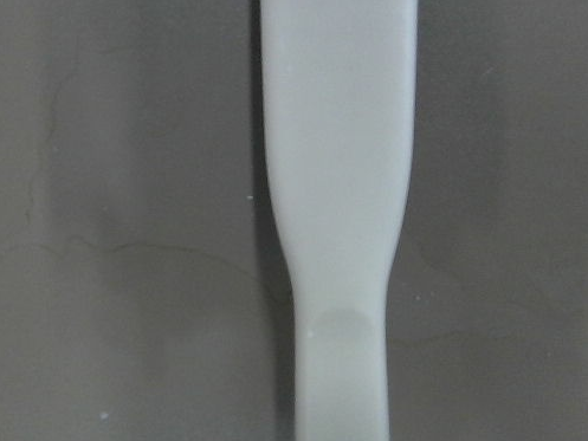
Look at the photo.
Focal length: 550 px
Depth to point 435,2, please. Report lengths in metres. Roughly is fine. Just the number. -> 0.19
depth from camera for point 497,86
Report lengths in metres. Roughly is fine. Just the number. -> 0.19
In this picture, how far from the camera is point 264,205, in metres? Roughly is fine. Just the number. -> 0.20
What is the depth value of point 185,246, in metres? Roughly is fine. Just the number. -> 0.20
